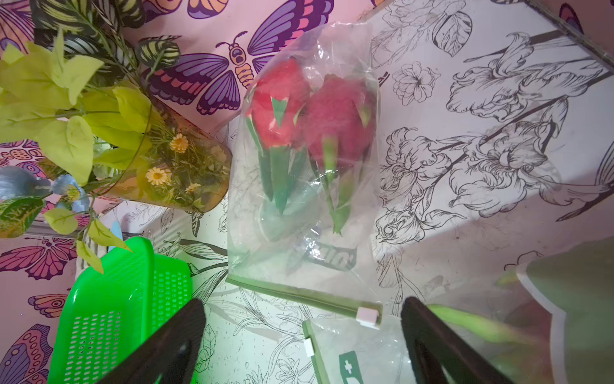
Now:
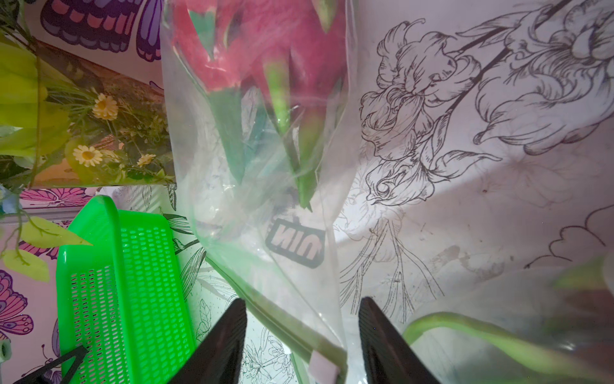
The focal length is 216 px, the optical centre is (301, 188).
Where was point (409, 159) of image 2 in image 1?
[407, 212]
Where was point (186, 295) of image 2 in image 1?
hidden
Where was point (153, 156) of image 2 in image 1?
[199, 185]
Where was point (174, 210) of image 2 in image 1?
[194, 236]
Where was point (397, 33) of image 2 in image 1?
[400, 133]
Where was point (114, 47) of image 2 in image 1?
[181, 101]
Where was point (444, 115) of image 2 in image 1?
[430, 186]
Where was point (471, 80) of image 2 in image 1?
[446, 168]
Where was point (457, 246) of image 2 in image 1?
[441, 276]
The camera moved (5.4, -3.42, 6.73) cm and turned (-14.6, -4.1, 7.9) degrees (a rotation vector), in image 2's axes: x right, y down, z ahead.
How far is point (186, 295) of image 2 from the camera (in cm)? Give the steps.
Match in image 1: hidden, so can't triangulate
Depth by eye ≈ 36.3 cm
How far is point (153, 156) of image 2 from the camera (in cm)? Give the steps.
Match in image 1: (199, 185)
Lens distortion: small
Corrected for the turn = (199, 185) rotated by (14.6, 4.1, -7.9) degrees = (212, 143)
Shift in x = 212 − 153 = 59 px
Pixels from centre = 212 − 301 = -89 px
Depth = (focal length × move right − pixels from centre × move ahead) / shift = (216 × 5.4 − (-89) × 6.73) / 59 = (1166.4 − (-598.97)) / 59 = 1765.37 / 59 = 29.9 cm
